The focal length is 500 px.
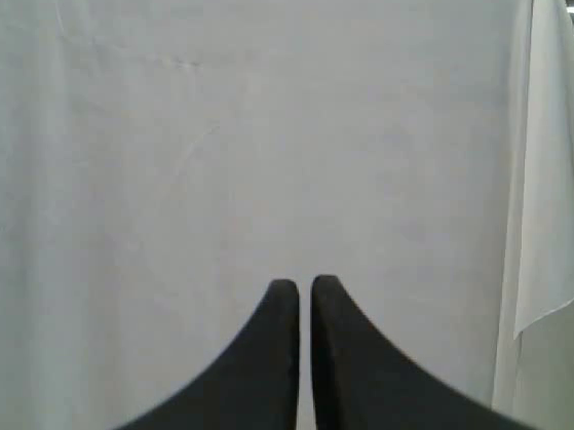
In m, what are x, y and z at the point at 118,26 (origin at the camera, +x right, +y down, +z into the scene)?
(-0.283, -0.317, 0.843)

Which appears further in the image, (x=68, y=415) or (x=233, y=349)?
(x=68, y=415)

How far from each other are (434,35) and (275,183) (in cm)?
37.0

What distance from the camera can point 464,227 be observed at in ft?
2.835

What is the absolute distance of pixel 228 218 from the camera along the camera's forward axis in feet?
2.798

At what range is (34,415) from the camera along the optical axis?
87.5 centimetres

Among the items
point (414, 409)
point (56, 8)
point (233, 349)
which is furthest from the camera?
point (56, 8)

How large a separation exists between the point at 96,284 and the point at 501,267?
68.5 cm

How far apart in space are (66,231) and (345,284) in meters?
0.477

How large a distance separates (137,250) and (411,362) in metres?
0.825

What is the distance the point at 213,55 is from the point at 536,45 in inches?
21.18

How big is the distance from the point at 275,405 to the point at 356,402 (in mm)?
10

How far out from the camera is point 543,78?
83.0 cm

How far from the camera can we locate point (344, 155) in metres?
0.856

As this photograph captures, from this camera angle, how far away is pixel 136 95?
0.843 meters

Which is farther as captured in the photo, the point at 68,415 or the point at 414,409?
the point at 68,415

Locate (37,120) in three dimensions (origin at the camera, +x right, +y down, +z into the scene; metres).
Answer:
(-0.412, -0.156, 0.836)

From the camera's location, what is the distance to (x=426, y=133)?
863 millimetres

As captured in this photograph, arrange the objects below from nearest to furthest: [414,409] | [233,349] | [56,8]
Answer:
[414,409] → [233,349] → [56,8]

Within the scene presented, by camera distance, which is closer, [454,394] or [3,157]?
[454,394]

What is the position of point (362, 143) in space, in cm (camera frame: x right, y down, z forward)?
(12.9, -12.2, 85.8)

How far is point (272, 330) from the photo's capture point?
9.0 centimetres

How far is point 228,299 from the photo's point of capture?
34.02 inches
